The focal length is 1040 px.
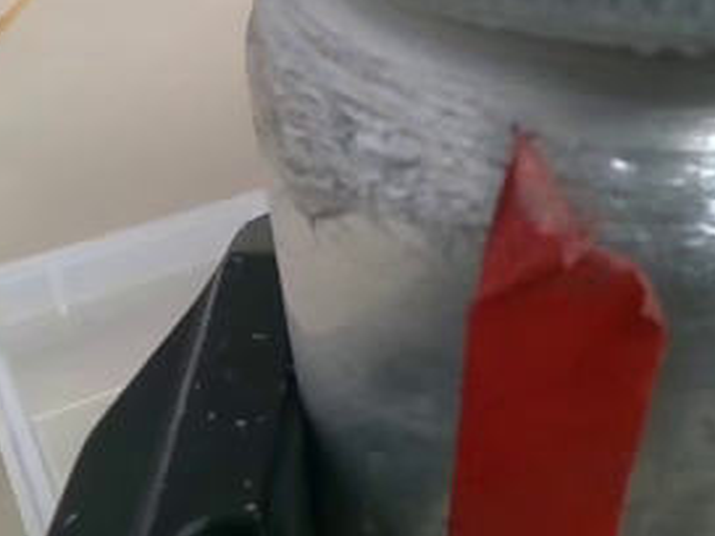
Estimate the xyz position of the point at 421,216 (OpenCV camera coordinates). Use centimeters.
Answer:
(0.4, -0.3, 5.7)

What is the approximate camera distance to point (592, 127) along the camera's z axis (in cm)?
5.3

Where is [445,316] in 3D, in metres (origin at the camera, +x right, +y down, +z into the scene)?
(0.005, 0.003, 0.058)

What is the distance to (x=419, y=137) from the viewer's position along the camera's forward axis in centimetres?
5.6

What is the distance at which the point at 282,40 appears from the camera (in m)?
0.060

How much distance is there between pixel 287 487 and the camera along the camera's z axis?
64mm

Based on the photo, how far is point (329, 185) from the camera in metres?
0.059

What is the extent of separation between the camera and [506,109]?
54 mm

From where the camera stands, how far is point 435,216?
0.186ft

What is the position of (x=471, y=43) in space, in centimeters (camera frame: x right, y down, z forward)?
(0.6, -1.2, 5.4)

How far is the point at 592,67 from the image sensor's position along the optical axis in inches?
2.07

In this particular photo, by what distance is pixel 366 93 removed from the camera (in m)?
0.057
